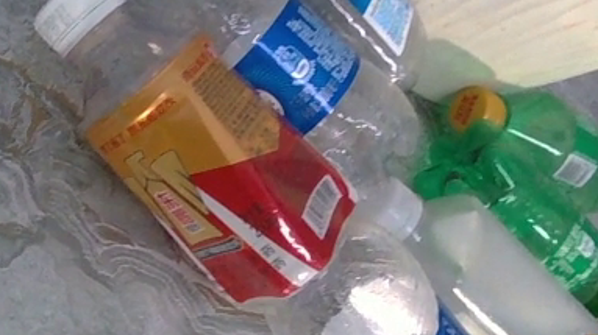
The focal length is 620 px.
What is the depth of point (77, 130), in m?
0.235
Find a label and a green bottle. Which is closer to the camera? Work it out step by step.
Label: at (253, 204), depth ≈ 20.5 cm
Green bottle: at (528, 126), depth ≈ 35.7 cm
Comparison: 20.5 < 35.7
Closer: label
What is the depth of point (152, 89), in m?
0.197
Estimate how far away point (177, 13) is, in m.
0.232
